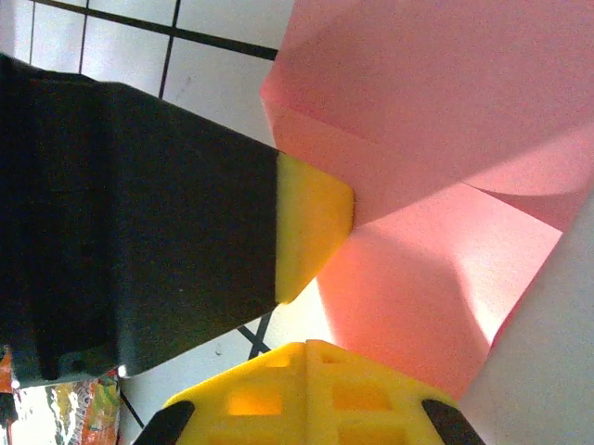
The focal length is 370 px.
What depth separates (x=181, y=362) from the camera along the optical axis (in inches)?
6.81

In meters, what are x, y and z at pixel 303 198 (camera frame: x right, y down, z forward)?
(0.002, -0.006, 0.083)

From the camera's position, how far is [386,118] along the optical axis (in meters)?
0.102

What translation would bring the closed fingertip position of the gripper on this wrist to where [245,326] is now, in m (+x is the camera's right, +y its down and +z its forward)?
(-0.022, 0.005, 0.050)

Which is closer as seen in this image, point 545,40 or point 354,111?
point 545,40

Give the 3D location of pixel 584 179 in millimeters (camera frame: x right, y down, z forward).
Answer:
(59, -10, 75)

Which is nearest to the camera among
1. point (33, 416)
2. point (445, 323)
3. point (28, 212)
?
point (28, 212)

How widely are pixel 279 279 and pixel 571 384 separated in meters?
0.067

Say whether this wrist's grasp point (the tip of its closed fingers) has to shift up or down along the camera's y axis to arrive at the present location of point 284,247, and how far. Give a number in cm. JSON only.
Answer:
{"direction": "up", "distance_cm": 3.0}

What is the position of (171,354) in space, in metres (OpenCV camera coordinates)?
(-0.027, 0.027, 0.077)

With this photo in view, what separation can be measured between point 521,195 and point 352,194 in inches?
1.69

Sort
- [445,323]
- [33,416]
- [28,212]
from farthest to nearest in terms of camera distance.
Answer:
[33,416]
[445,323]
[28,212]

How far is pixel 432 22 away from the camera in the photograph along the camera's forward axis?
0.092 meters

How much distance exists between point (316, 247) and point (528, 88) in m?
0.060

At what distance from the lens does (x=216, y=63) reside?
14.7 centimetres

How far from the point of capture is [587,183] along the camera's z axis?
75mm

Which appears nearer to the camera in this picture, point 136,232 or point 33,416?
point 136,232

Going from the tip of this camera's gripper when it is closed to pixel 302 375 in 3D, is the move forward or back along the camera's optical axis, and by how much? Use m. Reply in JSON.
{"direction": "back", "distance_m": 0.022}

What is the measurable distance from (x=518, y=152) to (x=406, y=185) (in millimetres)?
27

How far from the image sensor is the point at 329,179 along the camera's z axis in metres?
0.093

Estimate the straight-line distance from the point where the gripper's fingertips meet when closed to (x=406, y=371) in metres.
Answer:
0.031

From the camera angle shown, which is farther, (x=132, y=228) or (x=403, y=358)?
(x=403, y=358)

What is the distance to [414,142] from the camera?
0.319 ft

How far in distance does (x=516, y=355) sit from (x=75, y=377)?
0.099 m

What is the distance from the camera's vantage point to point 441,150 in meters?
0.093

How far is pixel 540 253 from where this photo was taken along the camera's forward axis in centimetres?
8.1
